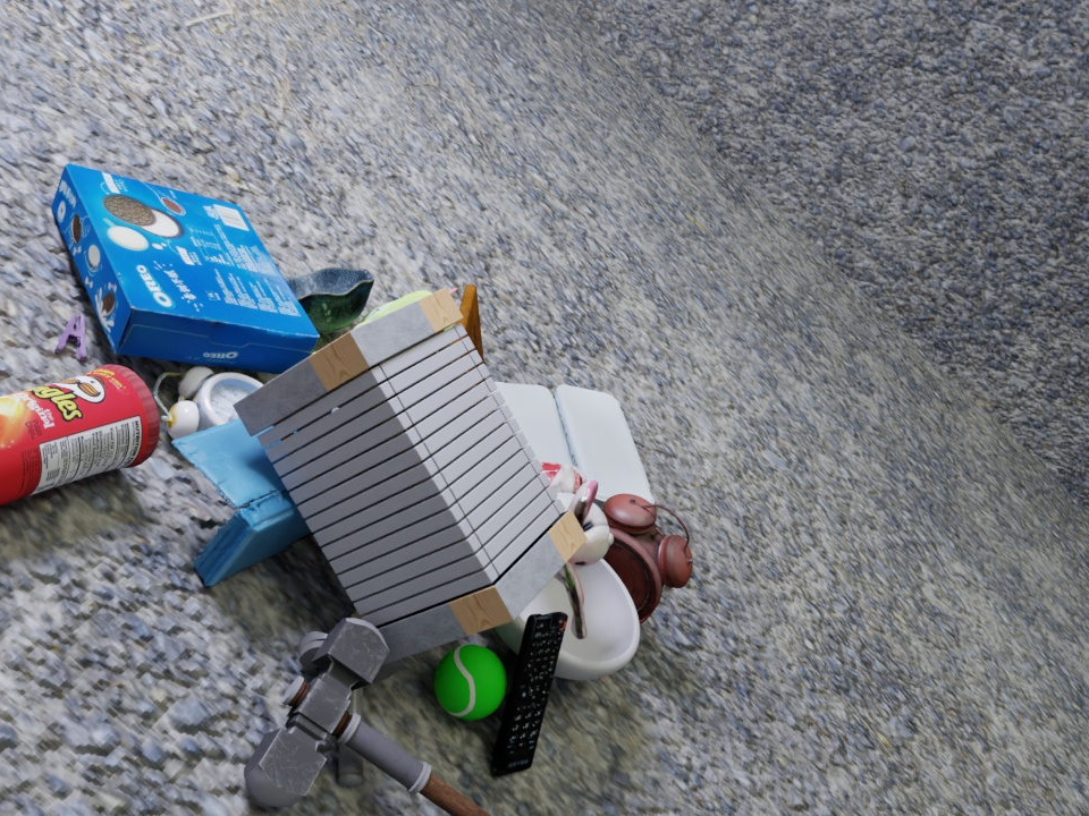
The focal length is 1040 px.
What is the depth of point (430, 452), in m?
0.790
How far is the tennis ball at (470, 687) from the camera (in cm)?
92.5
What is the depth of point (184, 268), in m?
0.987
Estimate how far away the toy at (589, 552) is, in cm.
99.6
